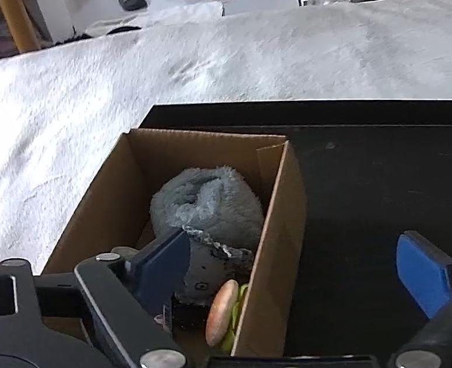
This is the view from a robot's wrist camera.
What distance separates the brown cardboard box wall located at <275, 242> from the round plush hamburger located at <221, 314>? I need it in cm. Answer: 5.8 centimetres
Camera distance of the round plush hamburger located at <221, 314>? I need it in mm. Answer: 259 millimetres
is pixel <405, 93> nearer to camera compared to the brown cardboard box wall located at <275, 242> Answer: nope
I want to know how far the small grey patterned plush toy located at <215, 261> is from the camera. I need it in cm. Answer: 30.3 centimetres
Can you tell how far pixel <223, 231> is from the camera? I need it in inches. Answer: 12.3 inches
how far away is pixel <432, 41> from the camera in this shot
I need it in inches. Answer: 21.0 inches
